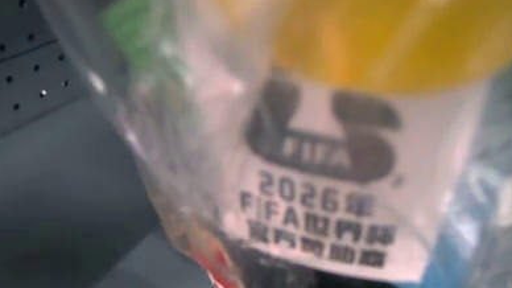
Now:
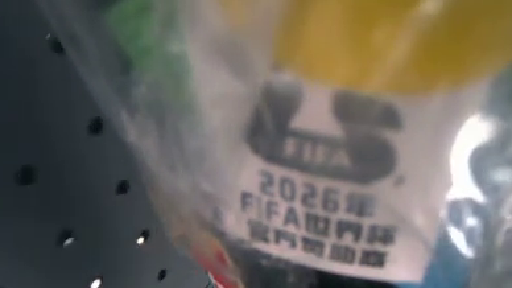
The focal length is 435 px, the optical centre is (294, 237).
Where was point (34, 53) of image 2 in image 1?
out of view
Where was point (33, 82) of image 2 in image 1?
out of view
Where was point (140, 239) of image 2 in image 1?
out of view
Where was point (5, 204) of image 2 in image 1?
out of view
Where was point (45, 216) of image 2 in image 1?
out of view
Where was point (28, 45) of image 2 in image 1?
out of view
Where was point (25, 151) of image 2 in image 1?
out of view
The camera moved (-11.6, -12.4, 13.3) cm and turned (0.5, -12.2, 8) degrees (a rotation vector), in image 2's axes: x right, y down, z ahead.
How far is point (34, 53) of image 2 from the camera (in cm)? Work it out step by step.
Match in image 1: out of view, so can't triangulate
Depth ≈ 10.3 cm
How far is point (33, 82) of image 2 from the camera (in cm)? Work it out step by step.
Match in image 1: out of view, so can't triangulate
Depth ≈ 10.5 cm
